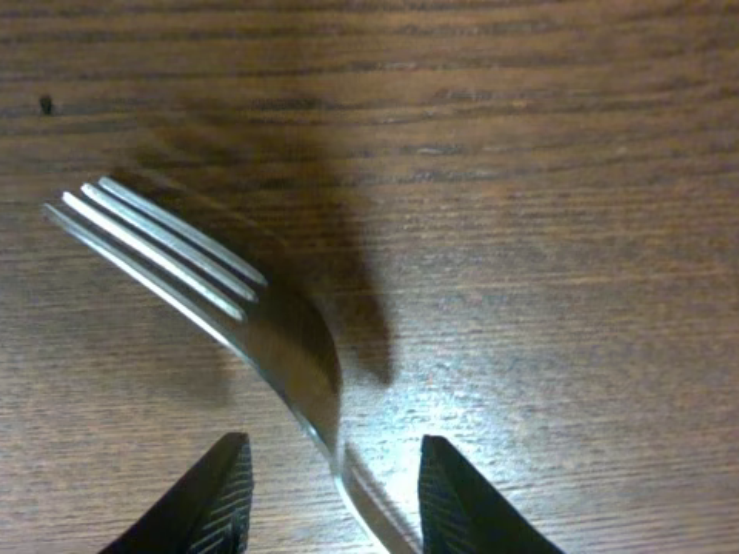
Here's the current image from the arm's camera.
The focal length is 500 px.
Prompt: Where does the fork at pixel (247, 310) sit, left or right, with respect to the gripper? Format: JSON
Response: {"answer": "left"}

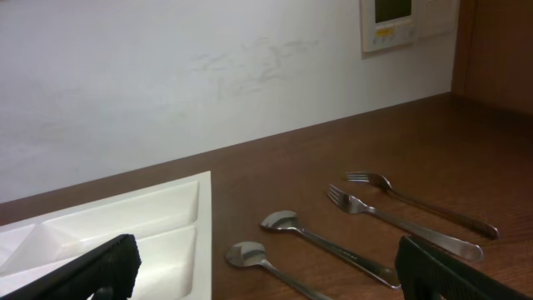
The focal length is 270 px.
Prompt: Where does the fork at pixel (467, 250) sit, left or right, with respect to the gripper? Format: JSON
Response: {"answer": "right"}

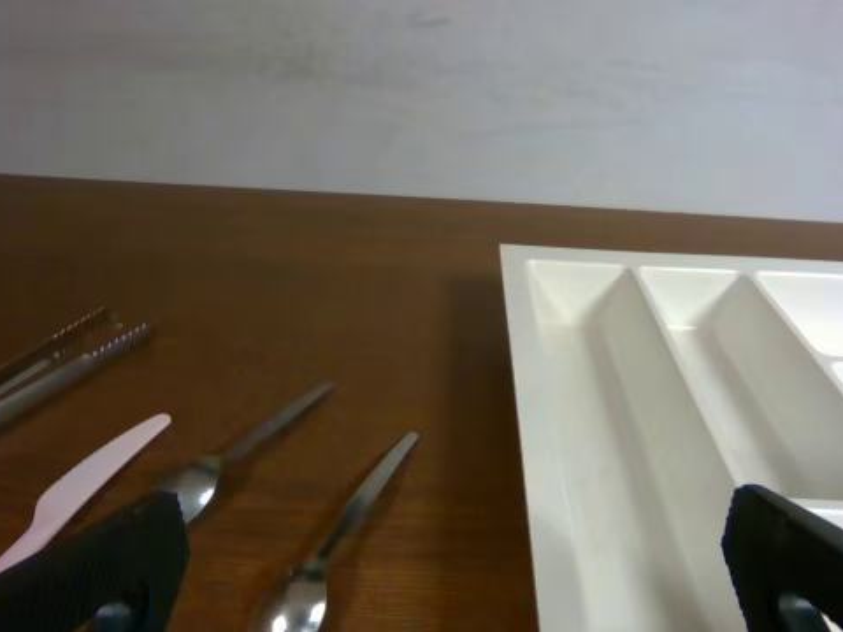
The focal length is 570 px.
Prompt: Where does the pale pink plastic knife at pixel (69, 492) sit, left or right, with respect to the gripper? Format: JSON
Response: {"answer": "left"}

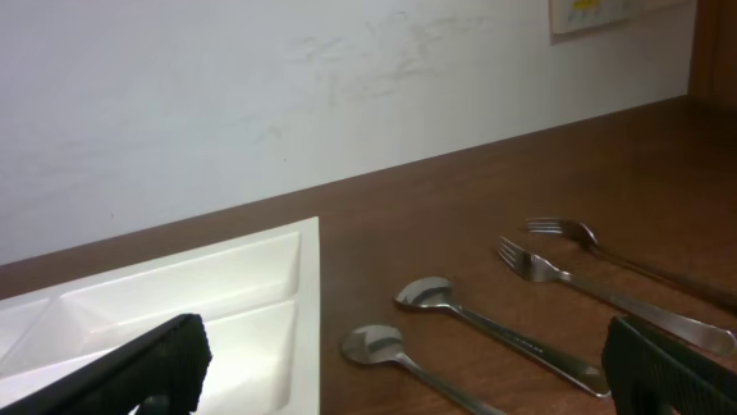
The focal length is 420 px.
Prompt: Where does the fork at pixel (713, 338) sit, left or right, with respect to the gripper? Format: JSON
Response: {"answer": "right"}

